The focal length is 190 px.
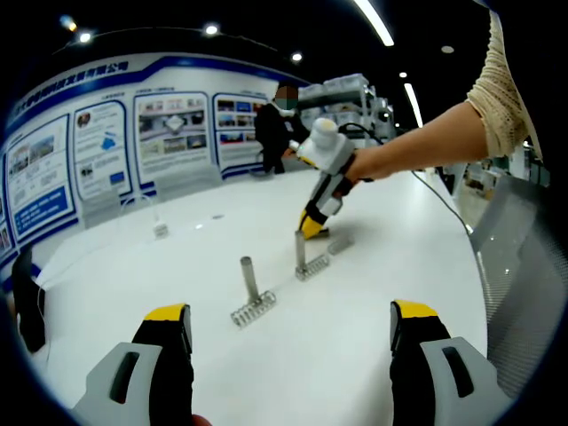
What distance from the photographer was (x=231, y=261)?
0.282 metres

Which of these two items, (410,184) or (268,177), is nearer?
(410,184)

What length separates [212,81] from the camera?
1.766 m

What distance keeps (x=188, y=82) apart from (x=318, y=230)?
236.3 centimetres

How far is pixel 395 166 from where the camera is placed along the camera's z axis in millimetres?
242

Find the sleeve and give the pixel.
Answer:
(500, 98)

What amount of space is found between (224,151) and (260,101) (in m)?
0.973

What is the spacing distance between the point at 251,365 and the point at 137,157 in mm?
2106

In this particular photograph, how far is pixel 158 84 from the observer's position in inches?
51.60

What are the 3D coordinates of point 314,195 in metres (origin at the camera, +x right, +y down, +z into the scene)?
(0.049, -0.039, 0.334)

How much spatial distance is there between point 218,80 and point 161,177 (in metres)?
1.810

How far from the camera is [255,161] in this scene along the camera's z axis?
2.536 meters

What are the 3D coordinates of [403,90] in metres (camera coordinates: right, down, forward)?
(2.764, -3.038, 3.072)

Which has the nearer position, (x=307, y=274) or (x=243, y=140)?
(x=307, y=274)

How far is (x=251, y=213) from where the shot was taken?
1.685 ft

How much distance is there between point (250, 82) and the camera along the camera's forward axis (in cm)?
215.9

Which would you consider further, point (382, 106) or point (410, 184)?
point (382, 106)

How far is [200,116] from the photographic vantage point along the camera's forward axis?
5.941ft
